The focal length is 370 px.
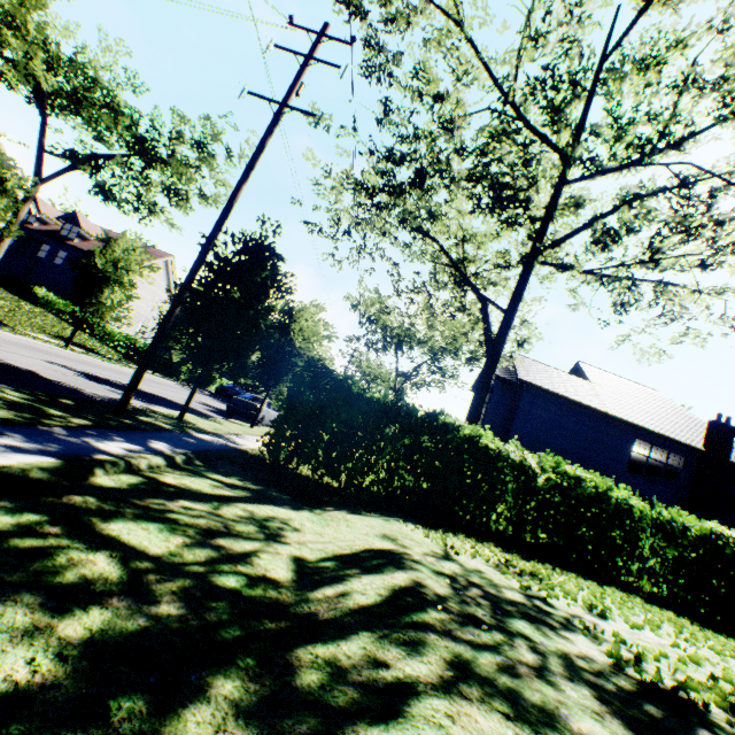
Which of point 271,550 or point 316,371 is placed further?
point 316,371

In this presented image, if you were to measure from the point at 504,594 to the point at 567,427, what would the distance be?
1750 cm

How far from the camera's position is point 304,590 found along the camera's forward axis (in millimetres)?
3574

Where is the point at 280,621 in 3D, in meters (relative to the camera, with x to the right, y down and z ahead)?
(-0.69, 2.02, 2.92)

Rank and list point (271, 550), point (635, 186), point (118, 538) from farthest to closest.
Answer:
point (635, 186) → point (271, 550) → point (118, 538)

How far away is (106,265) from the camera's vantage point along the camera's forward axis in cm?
1848

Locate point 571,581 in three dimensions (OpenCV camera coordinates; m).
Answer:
(3.90, 4.10, 7.03)

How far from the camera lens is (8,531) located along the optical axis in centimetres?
289

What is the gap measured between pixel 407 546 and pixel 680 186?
10.3m

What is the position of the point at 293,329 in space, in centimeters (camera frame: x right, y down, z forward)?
(-375, -195, 1859)

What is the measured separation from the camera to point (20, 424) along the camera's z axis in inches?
201

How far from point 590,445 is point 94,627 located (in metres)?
22.2

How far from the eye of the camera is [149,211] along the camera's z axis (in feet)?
75.5

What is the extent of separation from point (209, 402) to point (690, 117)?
25097 millimetres

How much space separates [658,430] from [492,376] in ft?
46.4

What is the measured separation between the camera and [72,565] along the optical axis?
2.75 meters

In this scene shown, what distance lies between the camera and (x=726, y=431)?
1914 centimetres

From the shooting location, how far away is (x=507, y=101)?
8977 millimetres

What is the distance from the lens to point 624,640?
4387 millimetres

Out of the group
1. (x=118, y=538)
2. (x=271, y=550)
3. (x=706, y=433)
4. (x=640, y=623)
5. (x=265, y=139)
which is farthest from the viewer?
(x=706, y=433)

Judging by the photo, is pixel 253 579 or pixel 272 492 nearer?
pixel 253 579

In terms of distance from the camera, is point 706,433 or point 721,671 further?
point 706,433

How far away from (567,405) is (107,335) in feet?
122
